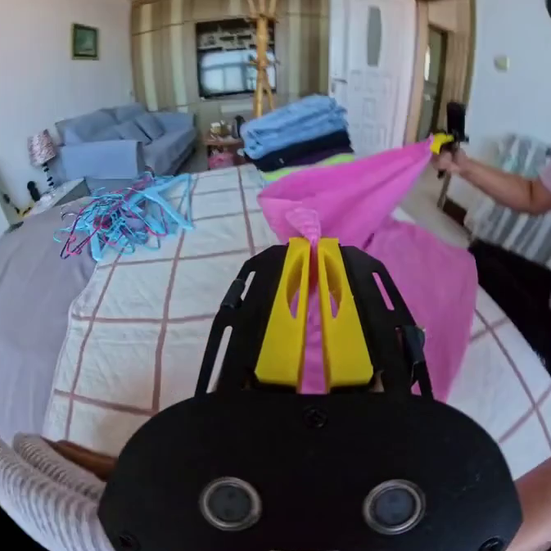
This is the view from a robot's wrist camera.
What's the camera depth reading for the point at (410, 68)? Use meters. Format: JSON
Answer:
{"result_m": 1.53}
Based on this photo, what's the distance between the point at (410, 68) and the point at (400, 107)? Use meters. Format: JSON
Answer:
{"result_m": 0.50}
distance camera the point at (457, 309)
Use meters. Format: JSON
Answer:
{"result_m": 0.37}
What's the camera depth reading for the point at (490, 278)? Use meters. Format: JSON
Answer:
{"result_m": 0.46}
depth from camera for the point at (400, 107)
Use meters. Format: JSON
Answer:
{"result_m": 1.86}
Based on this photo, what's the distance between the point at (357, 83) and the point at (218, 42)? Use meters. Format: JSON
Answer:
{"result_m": 2.59}
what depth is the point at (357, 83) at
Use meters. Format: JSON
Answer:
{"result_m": 1.74}
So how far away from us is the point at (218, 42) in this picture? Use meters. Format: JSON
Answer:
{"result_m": 2.41}
